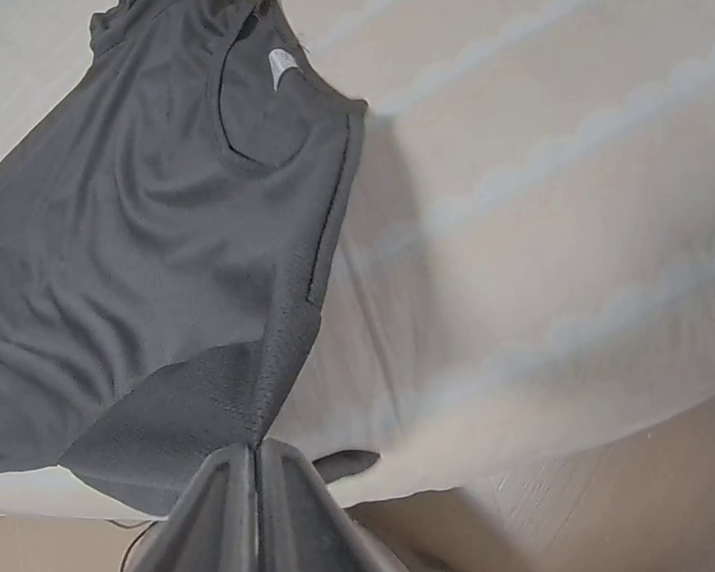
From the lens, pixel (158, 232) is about 28.5 centimeters away.
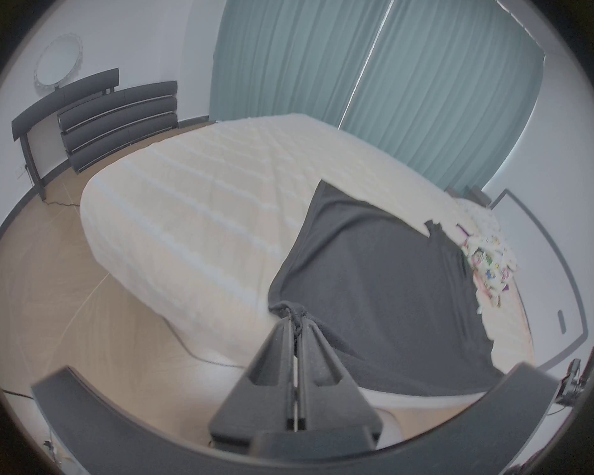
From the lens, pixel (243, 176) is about 33.9 centimeters away.
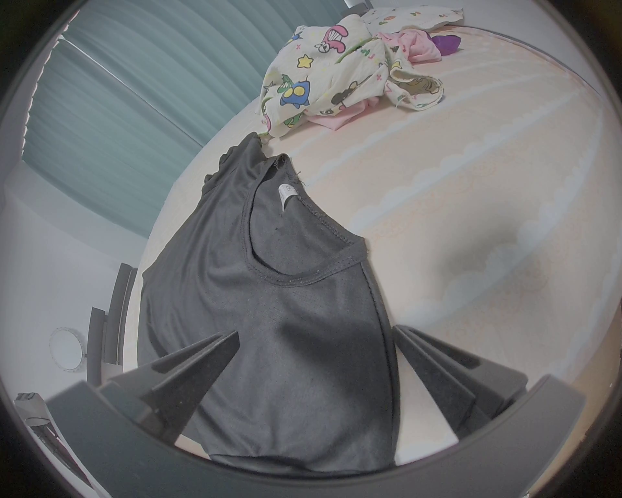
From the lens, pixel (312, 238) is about 13.4 centimeters away.
